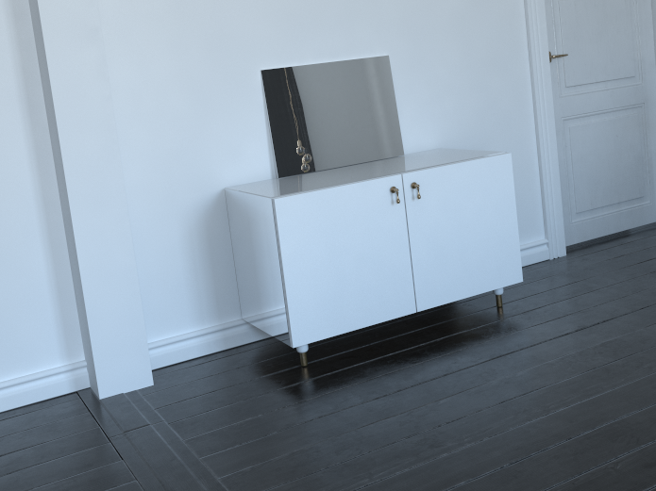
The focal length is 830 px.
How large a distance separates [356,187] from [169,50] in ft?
3.33

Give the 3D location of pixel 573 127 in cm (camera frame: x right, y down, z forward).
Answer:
(142, -68, 476)

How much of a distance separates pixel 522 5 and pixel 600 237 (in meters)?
1.54

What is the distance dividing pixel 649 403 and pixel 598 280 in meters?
1.48

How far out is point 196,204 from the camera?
12.2ft

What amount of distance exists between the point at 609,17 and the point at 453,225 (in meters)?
2.00

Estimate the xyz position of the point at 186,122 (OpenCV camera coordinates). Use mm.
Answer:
(-625, -541, 3632)

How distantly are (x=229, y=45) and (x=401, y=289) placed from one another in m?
1.33

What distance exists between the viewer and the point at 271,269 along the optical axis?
3.44 m

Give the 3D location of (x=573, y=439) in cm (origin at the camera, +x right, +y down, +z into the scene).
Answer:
(76, 59, 263)

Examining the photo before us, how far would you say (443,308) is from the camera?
406 centimetres

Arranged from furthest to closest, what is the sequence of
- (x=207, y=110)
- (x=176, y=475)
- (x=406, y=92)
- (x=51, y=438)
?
(x=406, y=92) > (x=207, y=110) > (x=51, y=438) > (x=176, y=475)

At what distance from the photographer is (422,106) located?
4194mm

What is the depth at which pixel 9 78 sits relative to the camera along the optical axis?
327 centimetres

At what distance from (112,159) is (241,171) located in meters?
0.67

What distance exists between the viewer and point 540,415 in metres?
2.82

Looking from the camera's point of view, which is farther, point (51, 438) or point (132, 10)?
point (132, 10)

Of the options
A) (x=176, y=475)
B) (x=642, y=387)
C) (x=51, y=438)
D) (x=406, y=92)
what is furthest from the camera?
(x=406, y=92)

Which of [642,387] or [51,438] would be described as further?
[51,438]

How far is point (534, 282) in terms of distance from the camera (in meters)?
4.31

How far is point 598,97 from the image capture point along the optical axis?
190 inches

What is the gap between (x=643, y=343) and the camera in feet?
10.9

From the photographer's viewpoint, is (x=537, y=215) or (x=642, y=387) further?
(x=537, y=215)
